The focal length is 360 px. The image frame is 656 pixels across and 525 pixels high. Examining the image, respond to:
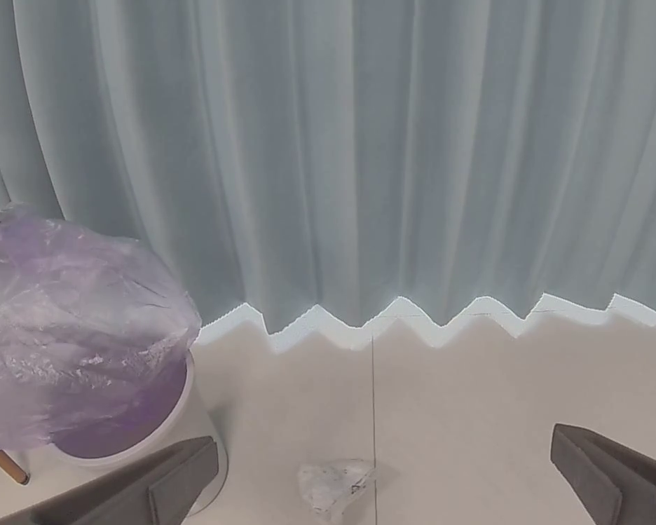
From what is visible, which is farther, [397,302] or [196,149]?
[397,302]

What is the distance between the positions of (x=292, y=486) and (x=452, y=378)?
350mm

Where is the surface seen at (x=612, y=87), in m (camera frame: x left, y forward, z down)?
(-0.465, 0.454, -0.301)

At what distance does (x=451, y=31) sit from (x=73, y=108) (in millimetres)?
705

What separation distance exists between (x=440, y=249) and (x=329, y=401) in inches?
14.05

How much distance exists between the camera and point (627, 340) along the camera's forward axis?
627 mm

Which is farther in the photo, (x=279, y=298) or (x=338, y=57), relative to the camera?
(x=279, y=298)

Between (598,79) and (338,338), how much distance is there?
70.7cm

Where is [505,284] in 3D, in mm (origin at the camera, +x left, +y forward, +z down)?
(-387, 732, 48)

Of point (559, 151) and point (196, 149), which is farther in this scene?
point (196, 149)

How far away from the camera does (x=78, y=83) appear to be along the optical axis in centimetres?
60.7

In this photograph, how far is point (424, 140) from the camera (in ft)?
1.965

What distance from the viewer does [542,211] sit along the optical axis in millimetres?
608

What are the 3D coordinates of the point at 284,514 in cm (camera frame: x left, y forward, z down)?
(7.8, 48.9, 38.0)

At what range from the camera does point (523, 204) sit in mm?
626

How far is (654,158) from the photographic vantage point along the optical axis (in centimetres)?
50.3

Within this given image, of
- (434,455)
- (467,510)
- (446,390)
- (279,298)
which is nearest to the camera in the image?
(467,510)

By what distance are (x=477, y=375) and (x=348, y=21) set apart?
65.3cm

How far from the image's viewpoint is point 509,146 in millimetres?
557

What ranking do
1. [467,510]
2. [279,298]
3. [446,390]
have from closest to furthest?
[467,510] → [446,390] → [279,298]

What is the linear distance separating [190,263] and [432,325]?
54.3 centimetres

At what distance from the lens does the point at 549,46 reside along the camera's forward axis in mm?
463

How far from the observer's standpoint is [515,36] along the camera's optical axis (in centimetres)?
45.7
